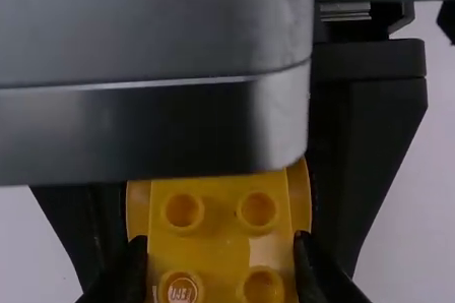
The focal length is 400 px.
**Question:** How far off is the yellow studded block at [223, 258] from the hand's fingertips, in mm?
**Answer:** I estimate 11 mm.

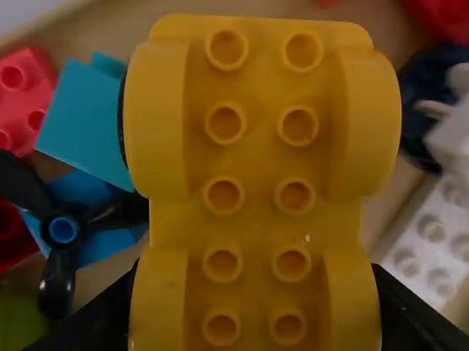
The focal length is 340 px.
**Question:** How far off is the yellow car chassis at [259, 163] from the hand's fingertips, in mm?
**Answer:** I estimate 41 mm.

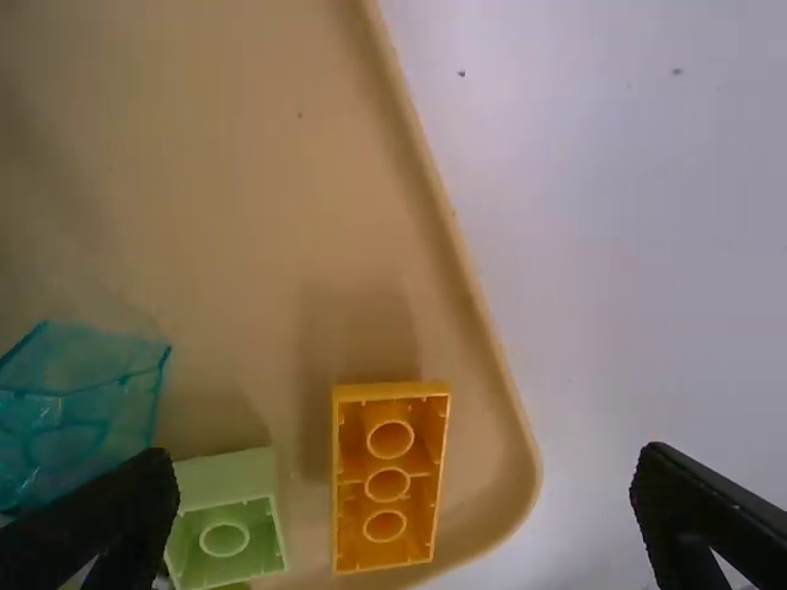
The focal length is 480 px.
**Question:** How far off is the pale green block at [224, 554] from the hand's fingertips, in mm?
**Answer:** I estimate 73 mm.

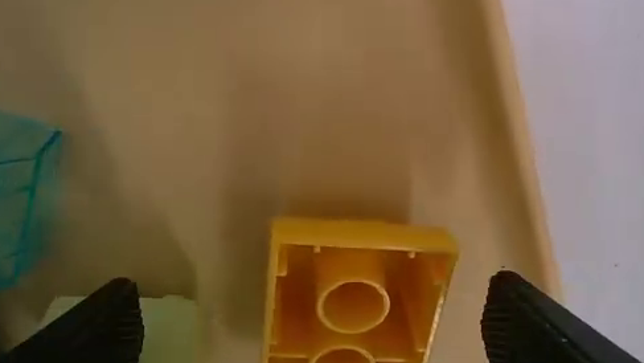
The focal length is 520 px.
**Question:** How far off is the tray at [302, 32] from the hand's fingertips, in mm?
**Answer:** I estimate 50 mm.

